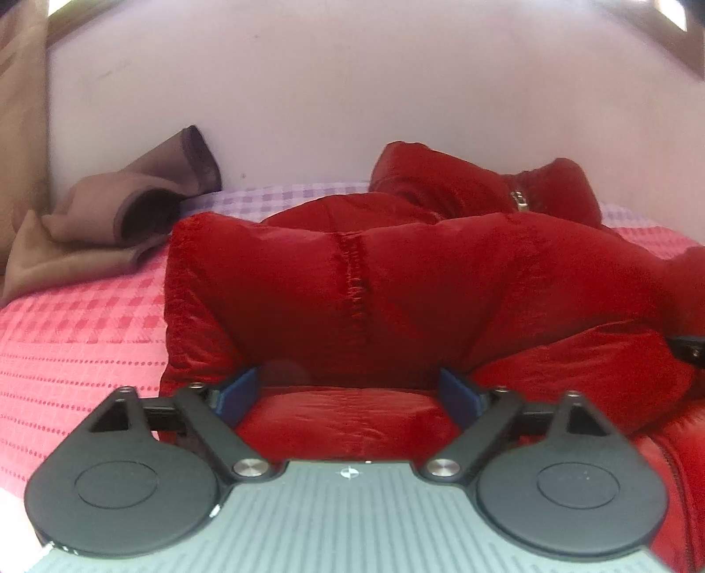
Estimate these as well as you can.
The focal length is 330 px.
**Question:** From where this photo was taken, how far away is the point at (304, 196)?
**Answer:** 0.403 metres

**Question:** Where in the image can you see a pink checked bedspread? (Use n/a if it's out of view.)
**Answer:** (79, 335)

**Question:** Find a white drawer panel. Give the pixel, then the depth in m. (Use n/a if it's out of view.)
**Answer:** n/a

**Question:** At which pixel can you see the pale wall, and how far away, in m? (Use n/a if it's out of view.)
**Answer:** (353, 88), 0.378 metres

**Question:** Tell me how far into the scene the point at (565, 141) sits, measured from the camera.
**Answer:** 0.383 metres

